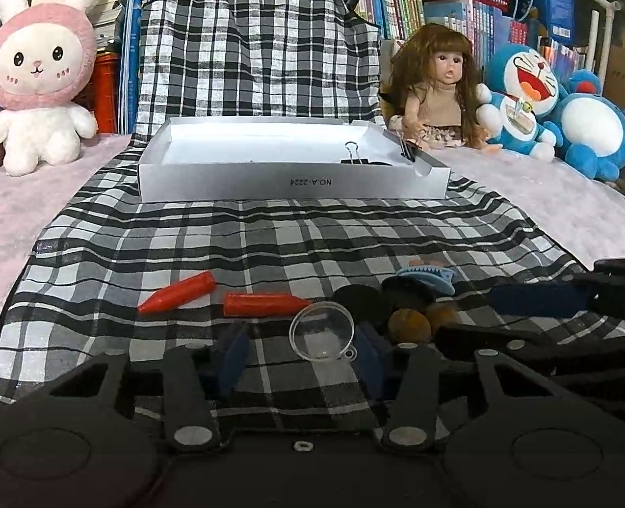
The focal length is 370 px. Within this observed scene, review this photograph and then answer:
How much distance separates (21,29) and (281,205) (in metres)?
0.413

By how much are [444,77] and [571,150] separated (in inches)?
12.52

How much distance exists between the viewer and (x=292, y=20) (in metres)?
0.514

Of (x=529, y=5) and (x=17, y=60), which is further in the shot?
(x=529, y=5)

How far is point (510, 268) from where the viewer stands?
0.842 ft

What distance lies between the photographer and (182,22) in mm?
458

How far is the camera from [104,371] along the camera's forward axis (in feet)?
0.262

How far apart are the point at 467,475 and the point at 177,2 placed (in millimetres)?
625

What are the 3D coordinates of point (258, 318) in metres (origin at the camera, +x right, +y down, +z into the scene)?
(-0.028, 0.034, 0.190)

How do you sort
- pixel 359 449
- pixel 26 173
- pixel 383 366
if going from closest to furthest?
pixel 359 449 < pixel 383 366 < pixel 26 173

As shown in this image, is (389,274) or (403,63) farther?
(403,63)

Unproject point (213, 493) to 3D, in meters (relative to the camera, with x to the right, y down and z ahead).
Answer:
(-0.015, 0.037, 0.046)

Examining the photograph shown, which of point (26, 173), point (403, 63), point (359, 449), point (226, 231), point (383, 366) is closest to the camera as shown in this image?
point (359, 449)

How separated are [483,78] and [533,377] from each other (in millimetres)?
793

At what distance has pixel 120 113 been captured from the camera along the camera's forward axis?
0.508 meters

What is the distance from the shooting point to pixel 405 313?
0.582ft

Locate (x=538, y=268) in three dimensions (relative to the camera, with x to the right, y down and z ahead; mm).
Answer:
(182, 13, 254)

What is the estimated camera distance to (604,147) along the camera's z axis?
0.552m

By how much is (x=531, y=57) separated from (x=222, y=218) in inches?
27.01

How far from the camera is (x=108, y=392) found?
0.226 feet

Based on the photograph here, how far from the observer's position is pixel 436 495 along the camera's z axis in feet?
0.148

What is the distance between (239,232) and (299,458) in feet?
0.726

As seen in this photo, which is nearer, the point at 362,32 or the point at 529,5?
the point at 362,32
